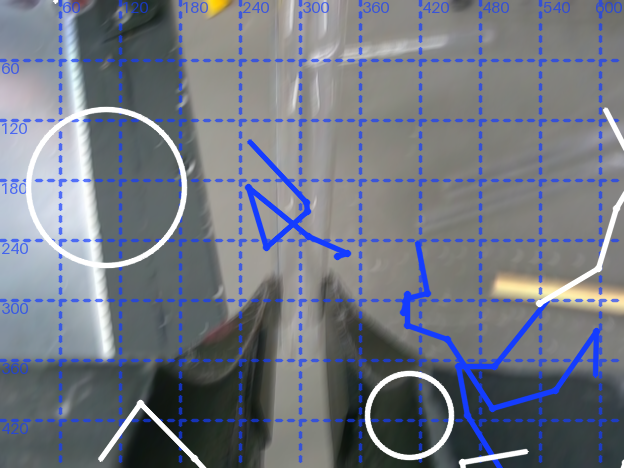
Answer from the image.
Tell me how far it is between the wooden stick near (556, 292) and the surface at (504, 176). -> Approx. 3.5 inches.
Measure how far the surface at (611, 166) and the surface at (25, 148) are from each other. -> Approx. 21.0 inches.
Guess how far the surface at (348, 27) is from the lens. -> Approx. 13.0 inches.
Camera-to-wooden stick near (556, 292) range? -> Approx. 10.0 inches.
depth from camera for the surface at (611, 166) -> Approx. 10.5 inches.
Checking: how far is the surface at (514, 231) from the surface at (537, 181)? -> Approx. 1.6 inches.
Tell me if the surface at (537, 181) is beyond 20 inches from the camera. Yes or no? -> No.
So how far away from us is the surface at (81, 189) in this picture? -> Approx. 14.8 inches.
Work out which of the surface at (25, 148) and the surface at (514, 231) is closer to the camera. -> The surface at (514, 231).
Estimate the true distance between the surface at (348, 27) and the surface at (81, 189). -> Approx. 11.7 inches.
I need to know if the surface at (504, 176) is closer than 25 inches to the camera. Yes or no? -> Yes.
